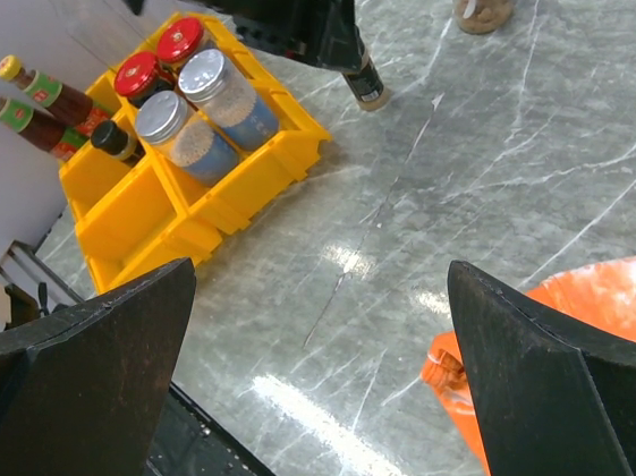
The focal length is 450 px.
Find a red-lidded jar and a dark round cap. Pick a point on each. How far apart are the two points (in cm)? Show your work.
Red-lidded jar: pixel (140, 78), depth ≈ 52.4 cm
Dark round cap: pixel (110, 138), depth ≈ 55.2 cm
Offset in the image plane ≈ 8.2 cm
Depth offset = 55.2 - 52.4 = 2.8 cm
Total distance = sqrt(offset in the image plane^2 + depth offset^2) = sqrt(8.2^2 + 2.8^2) = 8.7 cm
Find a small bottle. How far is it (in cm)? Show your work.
Location: (42, 129)
Edge pixels: (17, 133), (32, 109)
Apparent span = sqrt((32 - 17)^2 + (133 - 109)^2) = 28 px
Real span ≈ 3.9 cm
Distance = focal length * real span / apparent span = 450 * 3.9 / 28 = 62.7 cm
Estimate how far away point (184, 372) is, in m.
0.492
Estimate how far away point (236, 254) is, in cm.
53.1
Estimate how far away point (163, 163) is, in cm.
53.0
